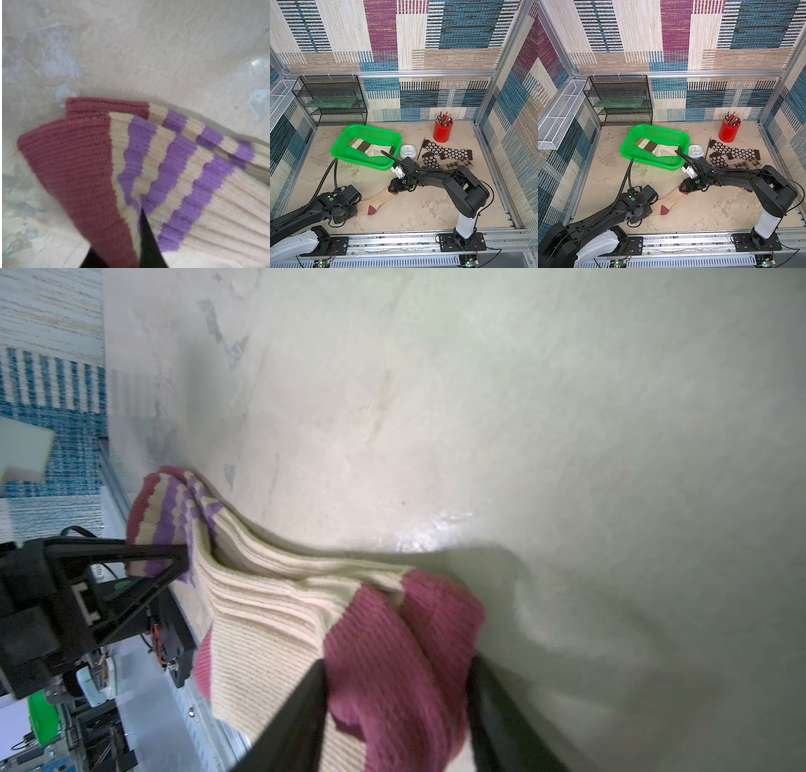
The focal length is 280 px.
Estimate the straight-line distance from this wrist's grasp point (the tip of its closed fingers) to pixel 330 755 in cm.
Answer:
4.5

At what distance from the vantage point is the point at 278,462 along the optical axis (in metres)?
0.16

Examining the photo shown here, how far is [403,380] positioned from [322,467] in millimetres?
55

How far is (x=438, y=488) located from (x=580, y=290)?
0.06m

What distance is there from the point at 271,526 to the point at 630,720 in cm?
17.0

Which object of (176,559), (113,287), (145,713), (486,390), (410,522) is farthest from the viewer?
(145,713)

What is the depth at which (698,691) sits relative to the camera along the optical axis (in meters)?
0.07

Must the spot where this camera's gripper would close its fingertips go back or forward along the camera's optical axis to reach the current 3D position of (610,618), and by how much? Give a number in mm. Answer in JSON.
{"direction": "back", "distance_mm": 21}

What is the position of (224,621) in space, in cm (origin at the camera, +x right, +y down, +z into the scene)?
(-10.4, 5.8, 16.9)

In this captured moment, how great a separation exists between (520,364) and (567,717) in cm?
9.6

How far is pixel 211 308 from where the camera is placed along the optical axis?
0.19 m

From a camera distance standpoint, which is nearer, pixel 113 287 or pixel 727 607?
pixel 727 607

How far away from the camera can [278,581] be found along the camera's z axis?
0.470 feet

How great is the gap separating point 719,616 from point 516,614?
0.142ft

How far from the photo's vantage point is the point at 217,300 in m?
0.18

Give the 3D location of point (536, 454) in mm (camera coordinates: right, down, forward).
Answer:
(39, -17, 80)

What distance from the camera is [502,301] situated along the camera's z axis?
8.0cm

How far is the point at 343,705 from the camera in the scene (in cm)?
8.7

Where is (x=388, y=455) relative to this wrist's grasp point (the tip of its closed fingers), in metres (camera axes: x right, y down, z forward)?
(-0.004, -0.073, 0.015)

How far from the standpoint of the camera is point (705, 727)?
0.07 m

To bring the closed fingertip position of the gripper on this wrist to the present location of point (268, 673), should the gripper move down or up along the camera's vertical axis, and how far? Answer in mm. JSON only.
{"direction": "down", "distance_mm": 26}

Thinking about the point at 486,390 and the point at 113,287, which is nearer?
the point at 486,390

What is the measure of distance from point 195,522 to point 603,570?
25.2 cm

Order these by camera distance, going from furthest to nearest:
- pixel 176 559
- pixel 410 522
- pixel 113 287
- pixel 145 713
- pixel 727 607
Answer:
pixel 145 713 → pixel 113 287 → pixel 176 559 → pixel 410 522 → pixel 727 607

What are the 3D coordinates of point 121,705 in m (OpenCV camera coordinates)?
(-0.593, 0.375, 0.606)

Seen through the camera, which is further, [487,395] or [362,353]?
[362,353]

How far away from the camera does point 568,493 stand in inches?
2.99
